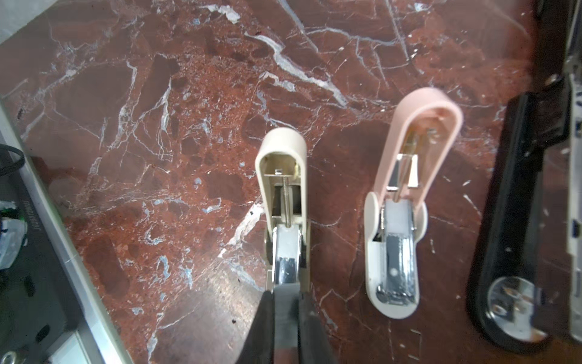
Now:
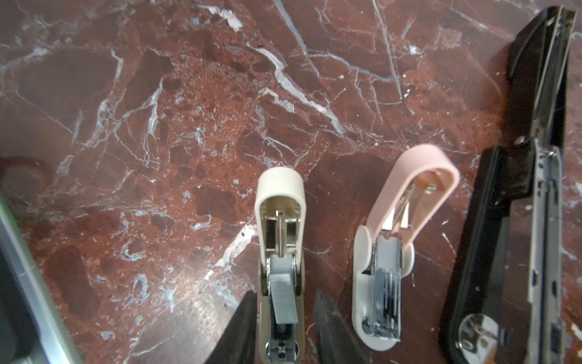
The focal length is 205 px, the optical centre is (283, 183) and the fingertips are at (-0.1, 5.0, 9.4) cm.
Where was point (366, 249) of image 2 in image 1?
[373, 213]
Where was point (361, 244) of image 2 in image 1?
[369, 210]
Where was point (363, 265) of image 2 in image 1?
[372, 231]
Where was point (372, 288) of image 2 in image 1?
[384, 254]
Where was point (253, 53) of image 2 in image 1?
[252, 41]
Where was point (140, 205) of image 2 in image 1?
[158, 195]
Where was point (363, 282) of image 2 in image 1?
[374, 250]
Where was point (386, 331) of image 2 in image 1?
[403, 298]
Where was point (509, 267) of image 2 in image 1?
[545, 225]
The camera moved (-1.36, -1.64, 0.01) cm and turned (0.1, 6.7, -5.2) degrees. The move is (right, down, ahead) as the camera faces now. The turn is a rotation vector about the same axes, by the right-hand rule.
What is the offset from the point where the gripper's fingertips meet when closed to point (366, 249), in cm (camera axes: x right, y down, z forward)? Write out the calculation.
Match in image 1: (373, 213)
Lens distortion: small, but non-square pixels can throw off triangulation
Estimated depth ≈ 12.3 cm
Right of the camera ≈ 5.0 cm
Down from the camera ≈ 3.7 cm
From the fingertips = (right, down, depth) − fingertips = (5.0, 3.7, 12.3) − (-0.1, 5.0, 9.4) = (5.1, -1.3, 2.9) cm
Is that point where the fingertips would close? no
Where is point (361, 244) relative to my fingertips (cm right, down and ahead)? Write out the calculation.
Match in image 1: (369, 210)
Lens distortion: small, but non-square pixels can throw off triangulation
Estimated depth ≈ 13.2 cm
Right of the camera ≈ 5.0 cm
Down from the camera ≈ 3.7 cm
From the fingertips = (right, down, depth) − fingertips = (5.0, 3.7, 13.2) − (-0.1, 5.0, 9.4) = (5.1, -1.3, 3.8) cm
Is that point where the fingertips would close? no
